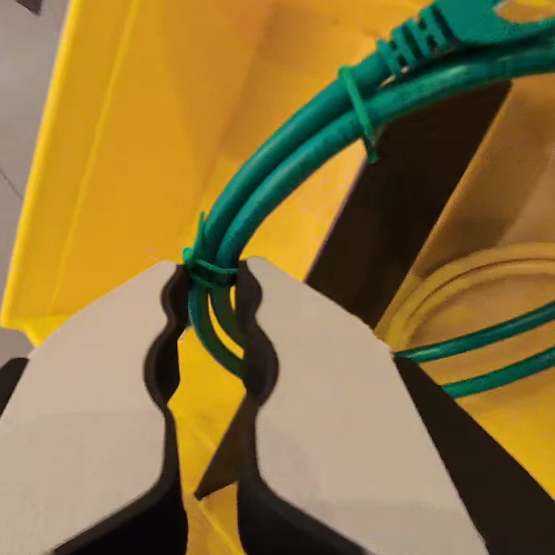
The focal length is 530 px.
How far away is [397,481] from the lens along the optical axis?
73mm

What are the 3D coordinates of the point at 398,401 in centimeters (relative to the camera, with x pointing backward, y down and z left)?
(-8.6, 2.0, -1.9)

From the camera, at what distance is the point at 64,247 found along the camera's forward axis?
0.27 meters

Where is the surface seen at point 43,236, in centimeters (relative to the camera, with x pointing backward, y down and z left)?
(-26.2, -2.0, 12.0)

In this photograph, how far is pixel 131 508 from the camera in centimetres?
6.5

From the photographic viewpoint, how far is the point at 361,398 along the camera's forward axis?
8.6 centimetres

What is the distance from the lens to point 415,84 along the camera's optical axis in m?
0.11

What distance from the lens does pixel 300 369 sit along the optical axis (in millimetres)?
92

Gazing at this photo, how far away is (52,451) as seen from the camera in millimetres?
71

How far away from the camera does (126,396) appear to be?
0.08 m

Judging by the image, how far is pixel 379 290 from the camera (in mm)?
217
